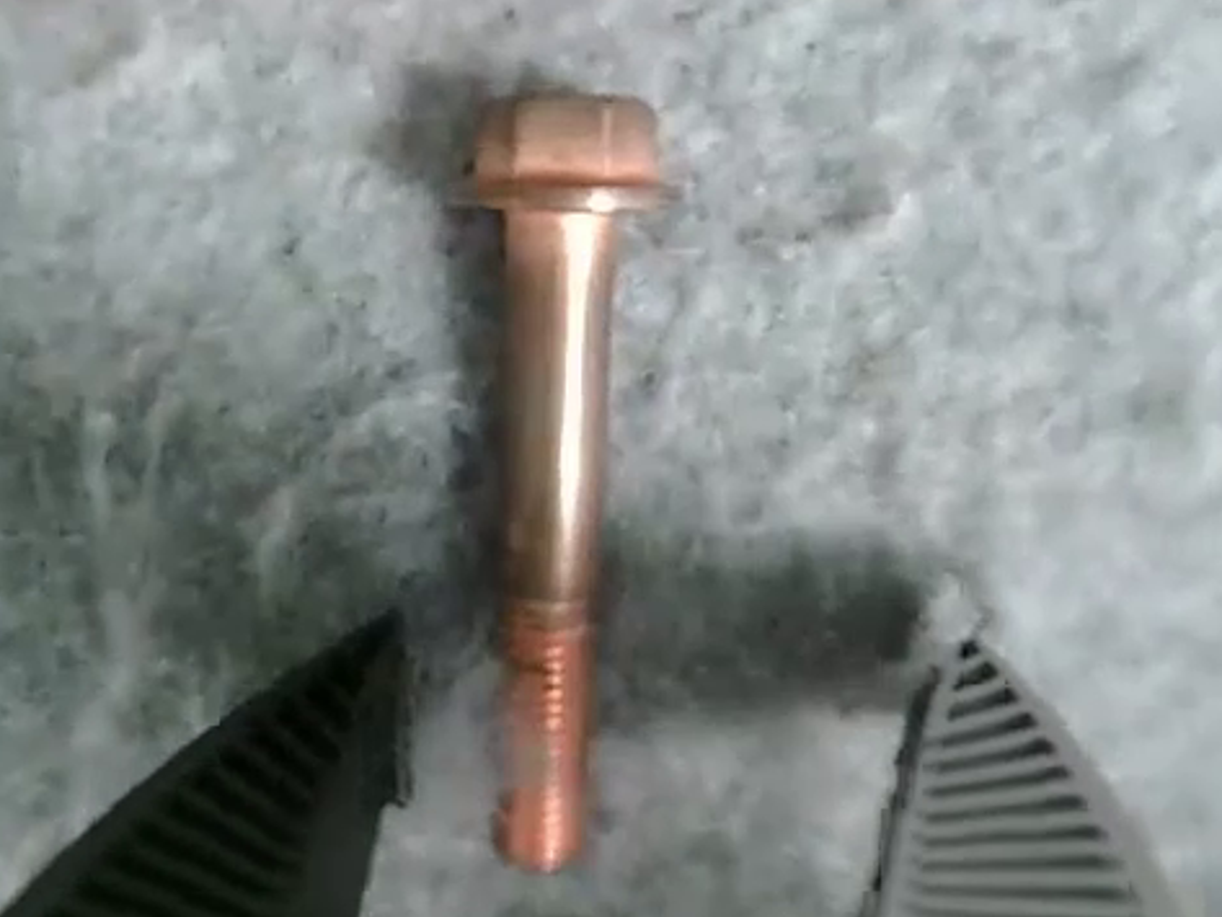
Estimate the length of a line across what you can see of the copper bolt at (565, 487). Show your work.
True size ≈ 7.0 cm
Endpoints: (565, 94), (565, 861)
Apparent size = 861 - 94 = 767 px
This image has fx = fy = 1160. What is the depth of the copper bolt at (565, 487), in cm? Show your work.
Distance = focal length × true size / apparent size = 1160 × 7.0 / 767 = 10.6 cm
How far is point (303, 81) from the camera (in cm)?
10.5
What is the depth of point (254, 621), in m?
0.114
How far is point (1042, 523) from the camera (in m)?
0.113
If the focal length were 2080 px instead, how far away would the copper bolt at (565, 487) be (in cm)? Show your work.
Distance = focal length × true size / apparent size = 2080 × 7.0 / 767 = 19.0 cm
